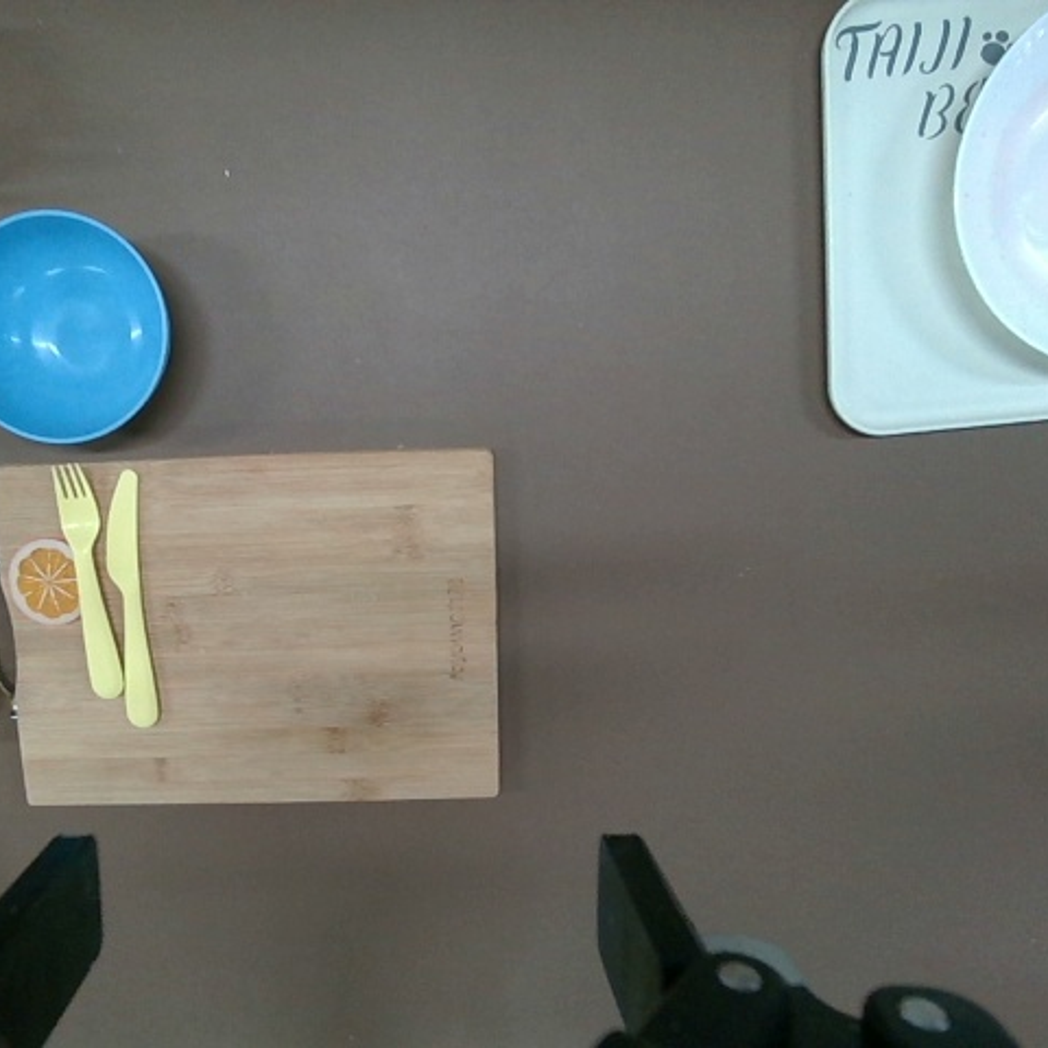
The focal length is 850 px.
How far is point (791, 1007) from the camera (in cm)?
9.9
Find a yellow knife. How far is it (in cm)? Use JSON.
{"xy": [123, 525], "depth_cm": 55.0}
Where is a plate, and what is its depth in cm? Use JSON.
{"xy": [1025, 228], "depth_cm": 52.2}
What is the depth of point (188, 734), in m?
0.57
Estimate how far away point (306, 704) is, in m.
0.57
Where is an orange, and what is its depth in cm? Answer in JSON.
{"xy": [40, 588], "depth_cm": 55.6}
